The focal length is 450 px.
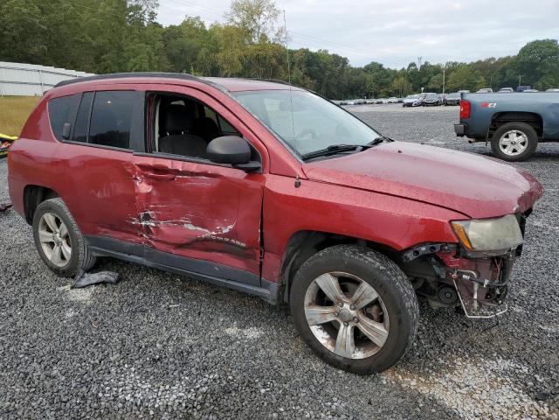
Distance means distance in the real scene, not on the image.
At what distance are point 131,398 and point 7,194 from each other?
264 inches

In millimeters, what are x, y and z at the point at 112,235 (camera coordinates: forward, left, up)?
(3709, 1391, -214)

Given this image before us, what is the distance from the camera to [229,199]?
117 inches

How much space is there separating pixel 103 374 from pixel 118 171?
1.51 meters

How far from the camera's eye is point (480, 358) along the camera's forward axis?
2830mm

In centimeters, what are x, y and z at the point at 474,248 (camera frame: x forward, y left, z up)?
(240, -105, -21)

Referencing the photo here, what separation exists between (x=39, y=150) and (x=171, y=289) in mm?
1760

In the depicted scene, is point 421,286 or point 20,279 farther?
point 20,279

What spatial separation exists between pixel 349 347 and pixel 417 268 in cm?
63

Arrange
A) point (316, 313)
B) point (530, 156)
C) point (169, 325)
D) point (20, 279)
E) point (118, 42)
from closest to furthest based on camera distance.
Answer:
1. point (316, 313)
2. point (169, 325)
3. point (20, 279)
4. point (530, 156)
5. point (118, 42)

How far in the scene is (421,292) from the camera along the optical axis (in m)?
2.80

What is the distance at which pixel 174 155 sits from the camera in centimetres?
330

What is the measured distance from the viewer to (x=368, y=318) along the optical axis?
8.70 ft

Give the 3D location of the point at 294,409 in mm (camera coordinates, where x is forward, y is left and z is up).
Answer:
(2432, -83, -1088)

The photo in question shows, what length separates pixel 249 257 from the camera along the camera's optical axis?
3.00m

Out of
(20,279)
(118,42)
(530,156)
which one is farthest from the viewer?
(118,42)

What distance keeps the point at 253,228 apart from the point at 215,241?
1.18 ft

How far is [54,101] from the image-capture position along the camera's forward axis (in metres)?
4.08

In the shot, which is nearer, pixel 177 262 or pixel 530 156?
pixel 177 262

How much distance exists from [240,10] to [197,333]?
68338 mm

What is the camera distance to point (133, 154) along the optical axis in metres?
3.43

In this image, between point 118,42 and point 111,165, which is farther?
point 118,42

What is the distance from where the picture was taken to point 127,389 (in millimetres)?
2621
